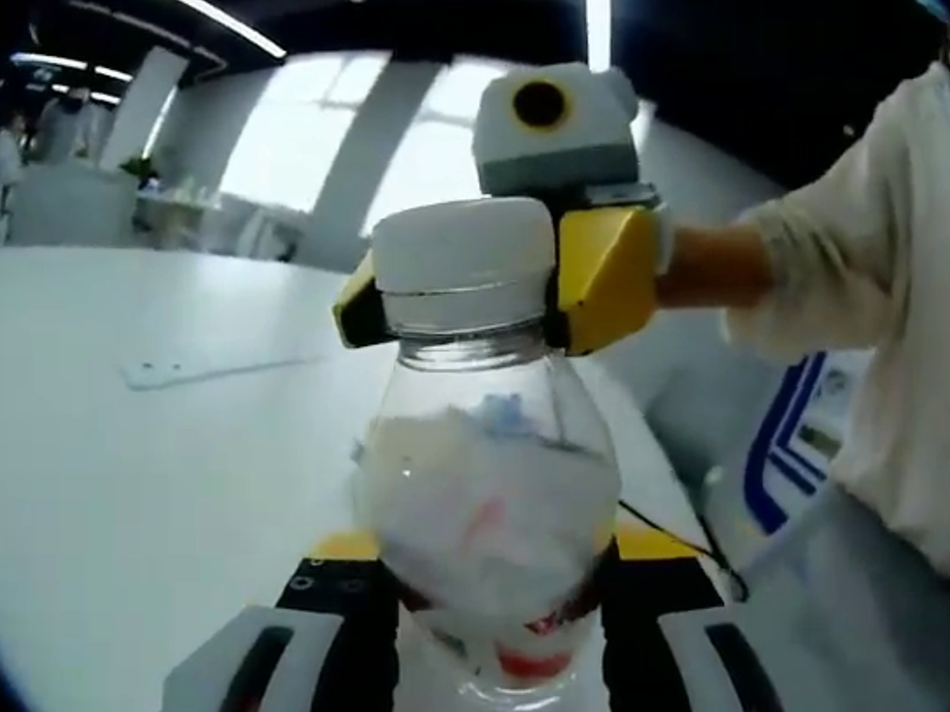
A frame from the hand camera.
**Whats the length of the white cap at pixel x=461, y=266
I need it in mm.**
35 millimetres.

